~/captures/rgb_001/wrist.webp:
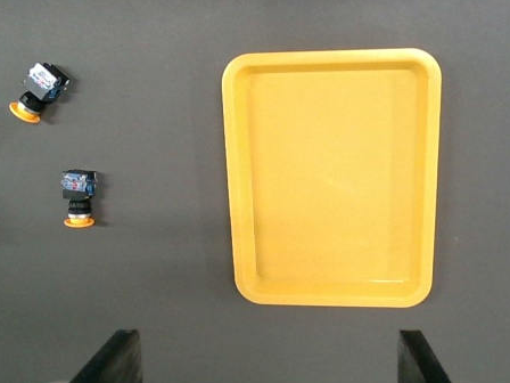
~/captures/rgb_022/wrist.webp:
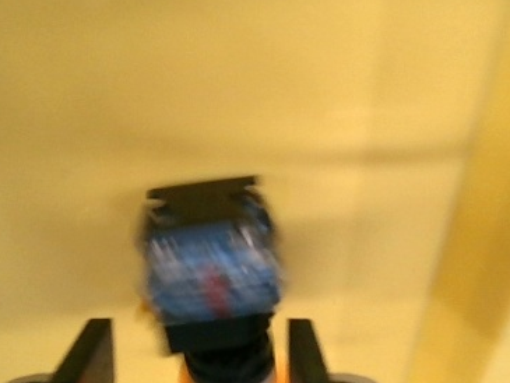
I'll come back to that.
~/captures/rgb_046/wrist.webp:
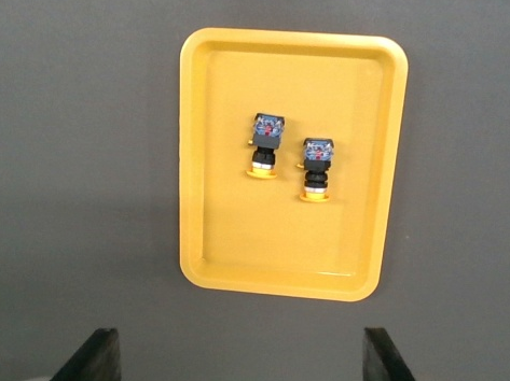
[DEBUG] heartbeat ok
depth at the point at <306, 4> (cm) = 49.4
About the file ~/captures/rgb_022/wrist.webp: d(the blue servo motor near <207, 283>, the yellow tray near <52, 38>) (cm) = 7.3
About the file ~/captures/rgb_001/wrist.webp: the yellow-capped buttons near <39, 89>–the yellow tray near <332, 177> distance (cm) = 40.6
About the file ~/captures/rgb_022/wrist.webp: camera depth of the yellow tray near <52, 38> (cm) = 12.9
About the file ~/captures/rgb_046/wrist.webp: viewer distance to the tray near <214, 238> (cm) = 57.9
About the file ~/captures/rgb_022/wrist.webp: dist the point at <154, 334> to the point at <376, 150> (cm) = 10.5
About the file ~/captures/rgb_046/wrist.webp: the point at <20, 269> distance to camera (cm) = 62.7
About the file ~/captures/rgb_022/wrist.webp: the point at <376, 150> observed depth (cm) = 15.8
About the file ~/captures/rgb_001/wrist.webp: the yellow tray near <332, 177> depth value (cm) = 58.1
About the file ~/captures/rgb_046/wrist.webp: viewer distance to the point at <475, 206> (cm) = 52.8
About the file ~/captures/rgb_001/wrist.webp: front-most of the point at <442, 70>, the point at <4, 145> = point at <442, 70>
